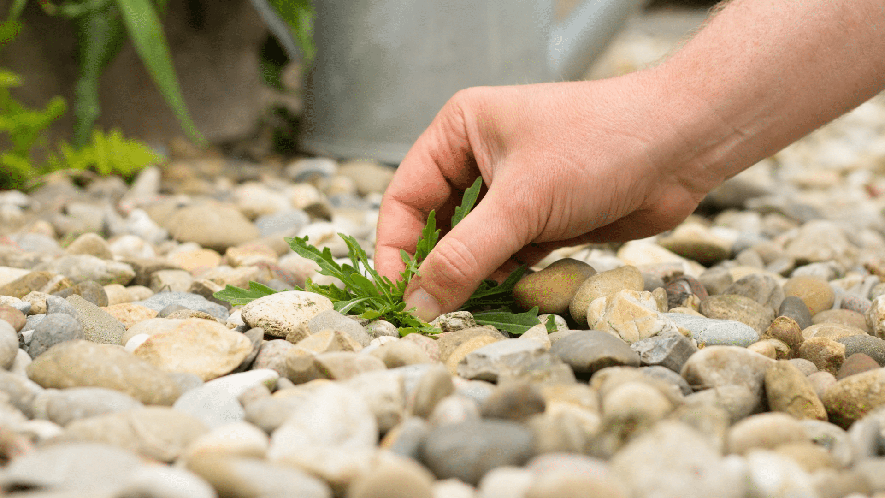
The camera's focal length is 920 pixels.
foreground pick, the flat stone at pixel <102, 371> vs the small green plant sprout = the flat stone
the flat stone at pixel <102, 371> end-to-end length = 4.7 centimeters
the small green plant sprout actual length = 14.0 centimeters
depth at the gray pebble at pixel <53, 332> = 33.4 centimeters
